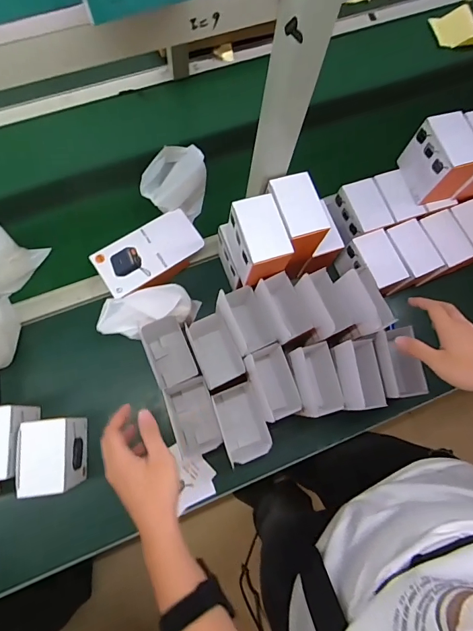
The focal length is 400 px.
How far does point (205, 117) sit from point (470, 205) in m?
0.659

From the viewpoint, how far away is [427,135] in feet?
2.046

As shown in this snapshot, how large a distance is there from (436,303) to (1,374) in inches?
27.54

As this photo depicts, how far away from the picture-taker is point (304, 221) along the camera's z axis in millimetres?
610

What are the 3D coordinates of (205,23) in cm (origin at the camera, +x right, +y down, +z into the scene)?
(-2.8, -26.7, 34.2)

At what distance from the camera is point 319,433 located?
707 millimetres

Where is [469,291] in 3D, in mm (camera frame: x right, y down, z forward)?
(511, -55, 883)

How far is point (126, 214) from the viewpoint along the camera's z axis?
79.0cm

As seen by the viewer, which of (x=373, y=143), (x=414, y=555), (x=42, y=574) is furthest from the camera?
(x=373, y=143)

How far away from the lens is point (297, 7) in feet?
1.075

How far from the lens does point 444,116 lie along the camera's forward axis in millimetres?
614

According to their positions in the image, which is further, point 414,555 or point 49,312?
point 49,312

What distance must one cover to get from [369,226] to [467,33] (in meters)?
0.655

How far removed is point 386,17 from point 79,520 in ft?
4.211

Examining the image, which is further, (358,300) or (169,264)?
(169,264)

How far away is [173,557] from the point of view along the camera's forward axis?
42.4cm

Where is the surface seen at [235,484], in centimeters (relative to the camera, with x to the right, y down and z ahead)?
(-0.3, 27.9, 68.7)

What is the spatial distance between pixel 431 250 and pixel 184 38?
0.535m

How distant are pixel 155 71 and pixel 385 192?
57.4 cm

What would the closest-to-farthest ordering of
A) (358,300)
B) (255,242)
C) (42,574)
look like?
1. (255,242)
2. (358,300)
3. (42,574)

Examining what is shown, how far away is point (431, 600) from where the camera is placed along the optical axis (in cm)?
29.5

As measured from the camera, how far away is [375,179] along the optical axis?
702mm

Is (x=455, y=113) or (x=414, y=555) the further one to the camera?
(x=455, y=113)
